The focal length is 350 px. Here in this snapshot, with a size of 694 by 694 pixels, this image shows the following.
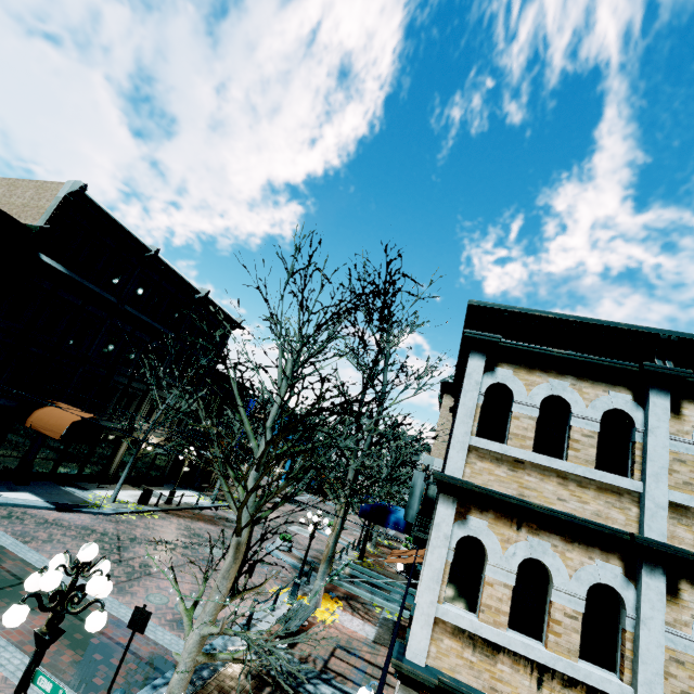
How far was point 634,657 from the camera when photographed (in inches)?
194

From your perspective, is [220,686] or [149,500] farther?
[149,500]

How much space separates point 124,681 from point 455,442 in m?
9.29

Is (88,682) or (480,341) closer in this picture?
(480,341)

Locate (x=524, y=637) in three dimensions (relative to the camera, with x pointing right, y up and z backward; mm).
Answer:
(2772, -4536, -5426)

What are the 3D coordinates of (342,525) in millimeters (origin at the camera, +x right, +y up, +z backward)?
(-211, -7727, -15031)

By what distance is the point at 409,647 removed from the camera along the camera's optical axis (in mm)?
5457

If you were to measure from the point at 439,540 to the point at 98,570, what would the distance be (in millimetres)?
5186

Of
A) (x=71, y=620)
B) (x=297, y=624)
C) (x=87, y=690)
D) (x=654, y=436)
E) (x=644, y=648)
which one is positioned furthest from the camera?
(x=297, y=624)

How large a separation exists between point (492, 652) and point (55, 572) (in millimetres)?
6381

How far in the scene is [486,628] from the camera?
539 cm

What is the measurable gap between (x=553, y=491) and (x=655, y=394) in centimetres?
245

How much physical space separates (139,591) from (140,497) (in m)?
10.0

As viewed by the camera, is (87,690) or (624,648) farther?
(87,690)

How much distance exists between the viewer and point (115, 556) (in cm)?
1351

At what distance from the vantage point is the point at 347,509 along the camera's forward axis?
15.1 meters

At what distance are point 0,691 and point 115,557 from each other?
23.7 feet

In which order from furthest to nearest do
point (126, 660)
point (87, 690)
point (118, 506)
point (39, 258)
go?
point (118, 506) > point (39, 258) > point (126, 660) > point (87, 690)

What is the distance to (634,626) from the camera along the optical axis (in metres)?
5.08

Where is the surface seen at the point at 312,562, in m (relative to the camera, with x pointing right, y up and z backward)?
(-2.00, -12.60, -20.31)

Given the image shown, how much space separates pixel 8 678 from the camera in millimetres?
7027

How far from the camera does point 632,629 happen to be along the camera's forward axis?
5.07 m

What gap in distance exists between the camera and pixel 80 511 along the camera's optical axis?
16.6 metres
